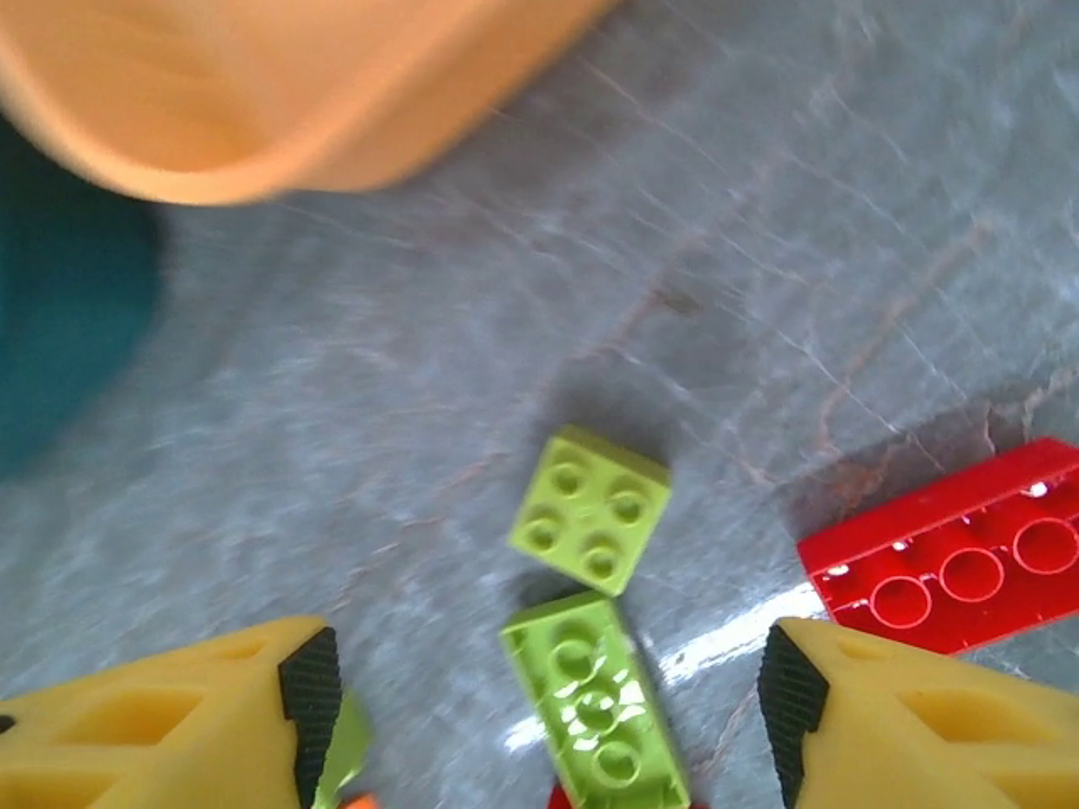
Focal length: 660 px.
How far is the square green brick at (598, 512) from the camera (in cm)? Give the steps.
True size ≈ 3.3 cm
Edge pixels: (531, 478), (650, 538)
Apparent size = √((650 - 531)² + (538 - 478)²) = 133 px
Depth = focal length × true size / apparent size = 660 × 3.3 / 133 = 16.4 cm
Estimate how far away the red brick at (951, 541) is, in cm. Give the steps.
True size ≈ 3.6 cm
Edge pixels: (932, 483), (986, 642)
Apparent size = √((986 - 932)² + (642 - 483)²) = 168 px
Depth = focal length × true size / apparent size = 660 × 3.6 / 168 = 14.1 cm
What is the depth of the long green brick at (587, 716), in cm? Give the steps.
True size ≈ 3.3 cm
Edge pixels: (546, 734), (651, 691)
Apparent size = √((651 - 546)² + (734 - 691)²) = 113 px
Depth = focal length × true size / apparent size = 660 × 3.3 / 113 = 19.3 cm
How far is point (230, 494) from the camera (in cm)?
20.9
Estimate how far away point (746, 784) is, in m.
0.19
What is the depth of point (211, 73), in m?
0.18
